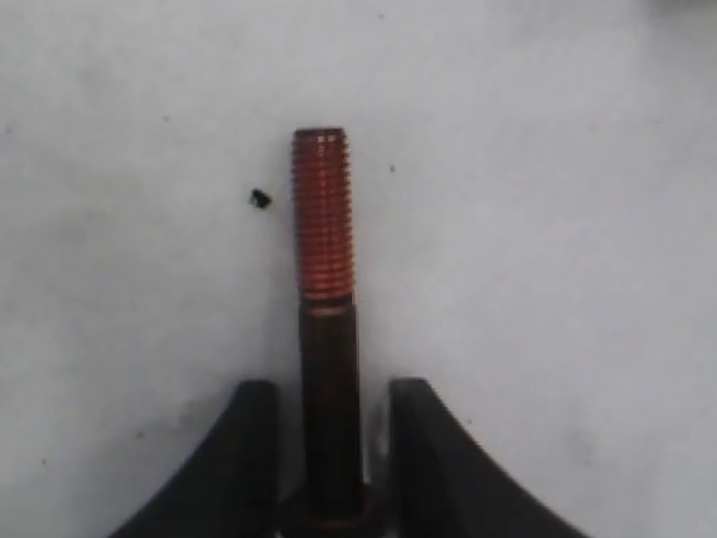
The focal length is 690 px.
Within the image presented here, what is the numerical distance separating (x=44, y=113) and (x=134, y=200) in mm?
17

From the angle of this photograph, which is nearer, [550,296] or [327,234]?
[327,234]

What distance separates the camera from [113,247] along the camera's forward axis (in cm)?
10.2

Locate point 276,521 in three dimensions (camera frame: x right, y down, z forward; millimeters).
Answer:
(-13, 40, 111)

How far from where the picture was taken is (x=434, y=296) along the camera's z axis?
0.411 ft

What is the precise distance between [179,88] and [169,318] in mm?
36

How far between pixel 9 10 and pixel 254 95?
0.035 metres

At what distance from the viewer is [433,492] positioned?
87mm

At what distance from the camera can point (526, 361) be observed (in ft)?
0.449

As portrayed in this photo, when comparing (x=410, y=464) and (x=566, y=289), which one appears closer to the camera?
(x=410, y=464)

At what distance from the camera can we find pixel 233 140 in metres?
0.104

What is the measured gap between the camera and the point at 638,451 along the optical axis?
154mm

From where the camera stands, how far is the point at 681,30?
0.131 meters

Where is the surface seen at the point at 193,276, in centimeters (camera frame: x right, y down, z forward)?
(-2.6, 0.1, 10.7)

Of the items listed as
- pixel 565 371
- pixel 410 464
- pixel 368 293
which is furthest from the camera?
pixel 565 371

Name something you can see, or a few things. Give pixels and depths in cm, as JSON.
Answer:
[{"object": "copper-tipped bolt", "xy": [327, 288], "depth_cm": 10.7}]

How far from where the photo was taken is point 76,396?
0.105 metres
